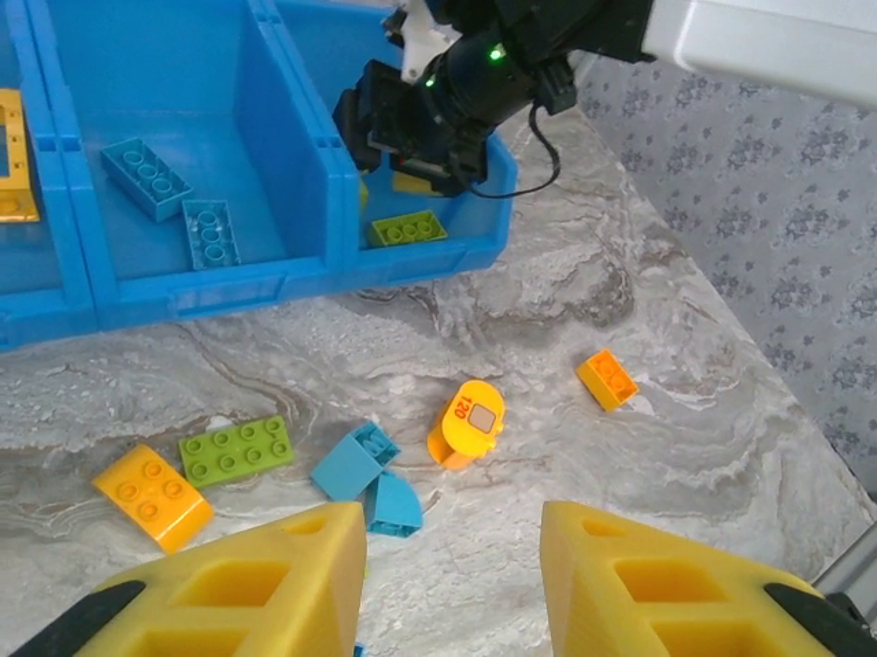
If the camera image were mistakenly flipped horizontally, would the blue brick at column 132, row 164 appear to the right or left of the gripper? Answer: Right
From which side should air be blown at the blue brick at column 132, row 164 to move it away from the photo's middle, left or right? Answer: Right
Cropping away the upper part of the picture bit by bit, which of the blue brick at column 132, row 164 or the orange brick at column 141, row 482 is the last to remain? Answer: The orange brick
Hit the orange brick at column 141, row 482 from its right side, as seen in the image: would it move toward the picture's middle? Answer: No
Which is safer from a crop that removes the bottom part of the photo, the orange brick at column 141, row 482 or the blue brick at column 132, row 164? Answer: The blue brick
